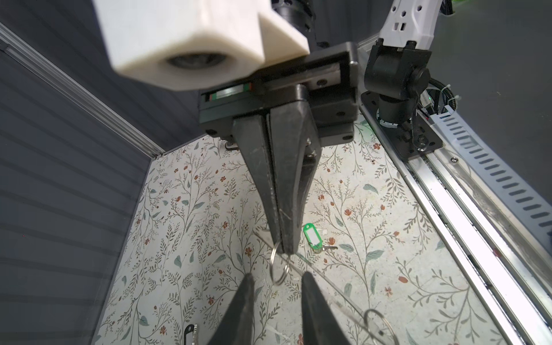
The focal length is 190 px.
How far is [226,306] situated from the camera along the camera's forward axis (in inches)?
13.87

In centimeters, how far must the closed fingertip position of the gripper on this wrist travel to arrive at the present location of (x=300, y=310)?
26.2

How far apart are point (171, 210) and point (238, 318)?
0.554 metres

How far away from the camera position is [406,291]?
267mm

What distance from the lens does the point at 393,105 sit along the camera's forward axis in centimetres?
35.1

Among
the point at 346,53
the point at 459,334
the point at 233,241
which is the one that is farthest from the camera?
the point at 233,241

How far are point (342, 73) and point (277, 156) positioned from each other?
2.31 inches

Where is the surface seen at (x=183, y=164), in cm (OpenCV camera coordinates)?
(-30.4, -2.6, 63.6)

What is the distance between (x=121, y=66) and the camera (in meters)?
0.048

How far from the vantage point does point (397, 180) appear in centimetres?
34.4

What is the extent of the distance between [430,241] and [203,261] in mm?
416

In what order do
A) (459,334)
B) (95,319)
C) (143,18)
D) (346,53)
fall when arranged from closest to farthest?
1. (143,18)
2. (346,53)
3. (459,334)
4. (95,319)

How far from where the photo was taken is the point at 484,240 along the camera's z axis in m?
0.264

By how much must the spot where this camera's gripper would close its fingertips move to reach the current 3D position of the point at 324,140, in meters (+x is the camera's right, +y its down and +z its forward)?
(0.038, -0.074, 0.055)

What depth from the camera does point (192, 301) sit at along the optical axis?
1.256 feet

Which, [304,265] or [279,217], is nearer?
[279,217]

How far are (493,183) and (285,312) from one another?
367 mm

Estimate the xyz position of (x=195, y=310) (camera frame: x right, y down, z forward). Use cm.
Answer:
(-15.4, 24.7, 37.1)

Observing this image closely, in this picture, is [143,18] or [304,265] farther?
[304,265]

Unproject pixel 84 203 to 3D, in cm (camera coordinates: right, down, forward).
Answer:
(-51.8, 7.9, 52.1)

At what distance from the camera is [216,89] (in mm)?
125

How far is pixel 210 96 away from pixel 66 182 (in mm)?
630

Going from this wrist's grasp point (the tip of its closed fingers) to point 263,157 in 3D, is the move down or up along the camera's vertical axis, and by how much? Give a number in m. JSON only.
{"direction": "up", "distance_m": 0.059}

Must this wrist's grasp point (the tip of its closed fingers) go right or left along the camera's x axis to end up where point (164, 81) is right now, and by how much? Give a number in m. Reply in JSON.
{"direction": "left", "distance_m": 0.033}

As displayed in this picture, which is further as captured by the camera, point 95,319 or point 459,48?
point 95,319

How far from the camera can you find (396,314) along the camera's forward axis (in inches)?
10.20

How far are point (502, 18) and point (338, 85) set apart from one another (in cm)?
62.0
